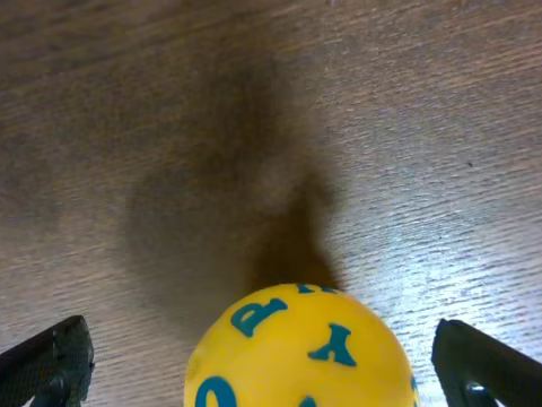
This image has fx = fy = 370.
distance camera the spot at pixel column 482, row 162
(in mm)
123 millimetres.
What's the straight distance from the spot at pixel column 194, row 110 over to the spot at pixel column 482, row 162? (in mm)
97 millimetres.
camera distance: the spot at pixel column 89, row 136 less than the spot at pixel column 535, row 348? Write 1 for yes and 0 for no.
1
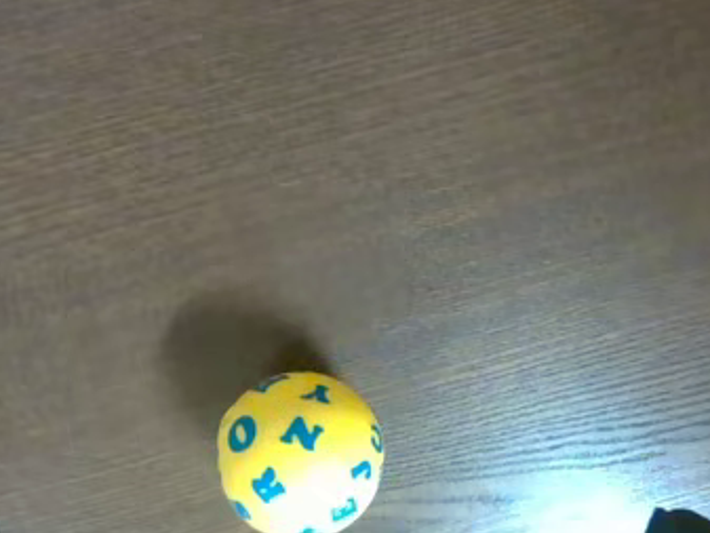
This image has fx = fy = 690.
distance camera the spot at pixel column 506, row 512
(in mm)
320 millimetres.
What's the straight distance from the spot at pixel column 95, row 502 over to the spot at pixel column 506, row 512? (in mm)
189 millimetres.
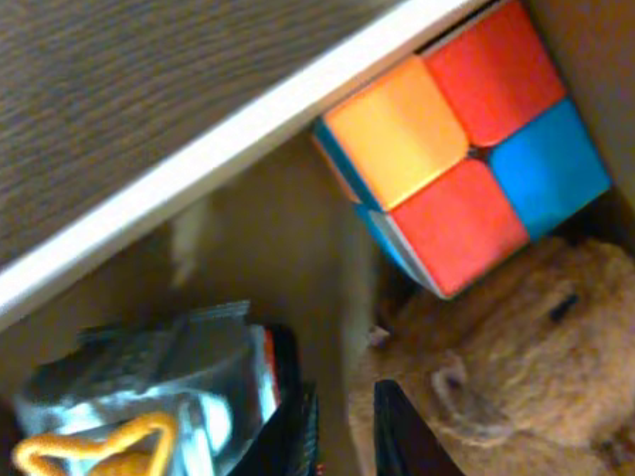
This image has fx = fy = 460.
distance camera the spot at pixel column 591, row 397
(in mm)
91 millimetres.
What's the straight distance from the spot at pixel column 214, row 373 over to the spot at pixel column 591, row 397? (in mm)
76 millimetres.
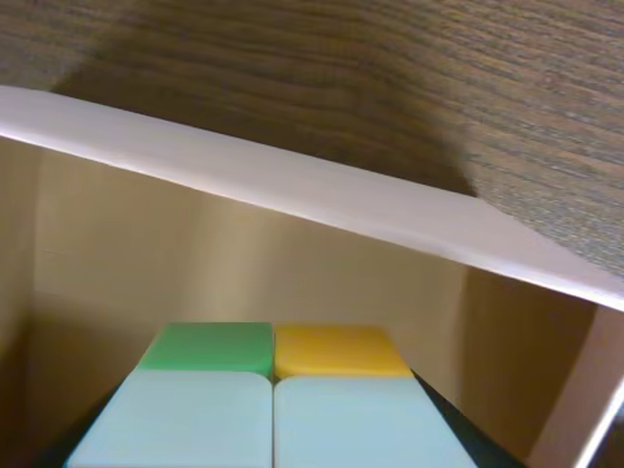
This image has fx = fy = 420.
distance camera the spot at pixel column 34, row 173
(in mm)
173 millimetres.
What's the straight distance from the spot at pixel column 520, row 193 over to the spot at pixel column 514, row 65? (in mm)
45 millimetres.
